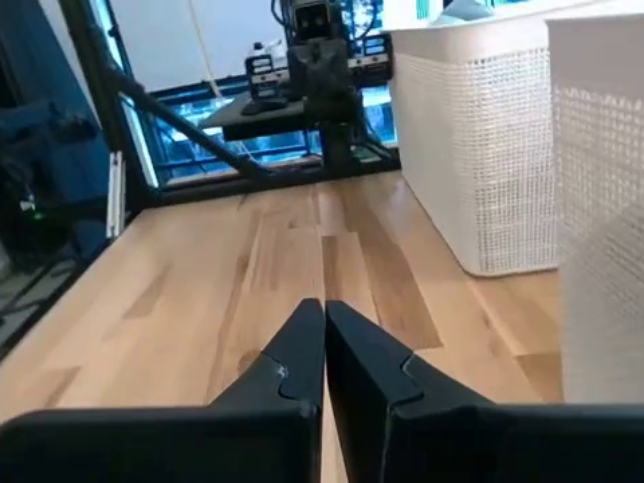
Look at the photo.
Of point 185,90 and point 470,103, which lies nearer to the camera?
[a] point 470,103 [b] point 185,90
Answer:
[a] point 470,103
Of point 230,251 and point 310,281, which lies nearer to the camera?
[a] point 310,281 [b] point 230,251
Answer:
[a] point 310,281
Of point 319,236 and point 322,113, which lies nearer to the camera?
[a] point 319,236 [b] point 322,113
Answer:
[a] point 319,236
